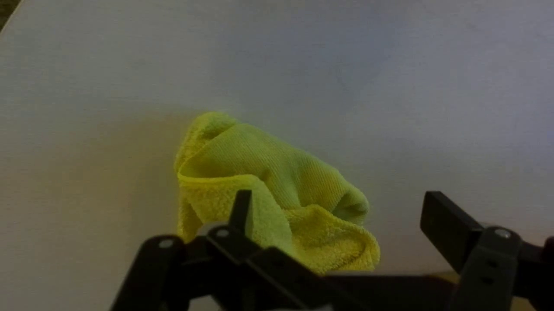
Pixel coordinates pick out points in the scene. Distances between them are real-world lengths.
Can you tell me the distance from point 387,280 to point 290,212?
0.14 m

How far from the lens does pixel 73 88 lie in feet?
0.89

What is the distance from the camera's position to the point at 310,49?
251 millimetres

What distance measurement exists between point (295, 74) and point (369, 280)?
0.641ft

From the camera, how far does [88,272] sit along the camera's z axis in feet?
1.09

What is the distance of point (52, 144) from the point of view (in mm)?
287

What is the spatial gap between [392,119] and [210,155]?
152mm

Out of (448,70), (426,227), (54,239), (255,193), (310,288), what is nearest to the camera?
(310,288)

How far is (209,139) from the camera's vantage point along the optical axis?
24.3 centimetres

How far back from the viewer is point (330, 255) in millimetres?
228

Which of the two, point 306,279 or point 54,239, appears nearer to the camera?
point 306,279

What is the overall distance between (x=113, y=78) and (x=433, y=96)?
26.4 cm

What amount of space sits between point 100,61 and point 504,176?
35.7 centimetres

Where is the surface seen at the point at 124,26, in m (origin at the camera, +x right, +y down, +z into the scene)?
(-0.122, -0.104, 0.253)

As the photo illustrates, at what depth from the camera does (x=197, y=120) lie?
9.94 inches

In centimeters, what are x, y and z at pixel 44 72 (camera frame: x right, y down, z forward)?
(-19.7, -7.2, 26.8)

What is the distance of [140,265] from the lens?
0.10 meters

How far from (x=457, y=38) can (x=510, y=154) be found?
111 millimetres

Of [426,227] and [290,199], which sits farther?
[290,199]

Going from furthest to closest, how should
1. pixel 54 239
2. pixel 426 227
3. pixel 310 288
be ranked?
pixel 54 239, pixel 426 227, pixel 310 288

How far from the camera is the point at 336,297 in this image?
7.5 cm

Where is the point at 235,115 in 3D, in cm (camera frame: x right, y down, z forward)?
(-3.6, -3.6, 27.2)
